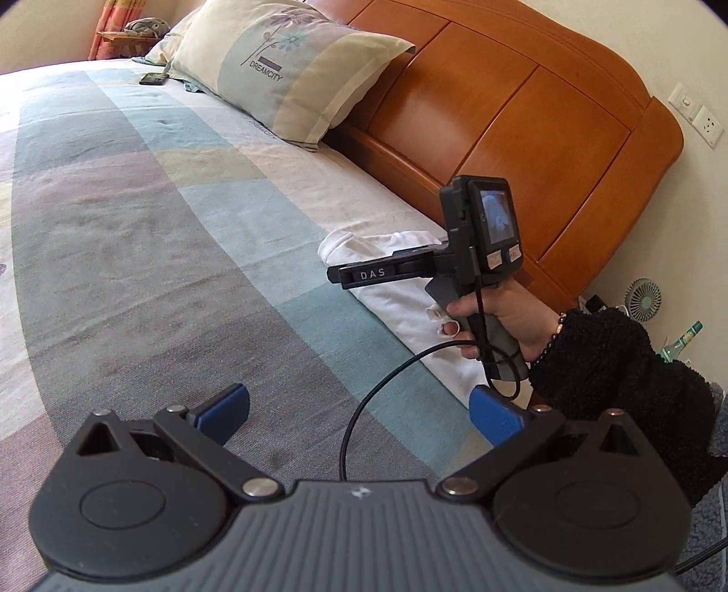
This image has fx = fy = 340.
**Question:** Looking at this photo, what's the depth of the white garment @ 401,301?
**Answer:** approx. 15.5 in

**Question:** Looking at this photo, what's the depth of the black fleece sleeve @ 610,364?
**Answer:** approx. 9.2 in

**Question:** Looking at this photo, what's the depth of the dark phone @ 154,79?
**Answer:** approx. 28.1 in

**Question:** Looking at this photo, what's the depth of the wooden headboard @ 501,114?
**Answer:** approx. 23.7 in

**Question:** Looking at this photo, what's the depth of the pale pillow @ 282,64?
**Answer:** approx. 23.4 in

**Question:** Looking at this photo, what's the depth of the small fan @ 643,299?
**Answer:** approx. 22.9 in

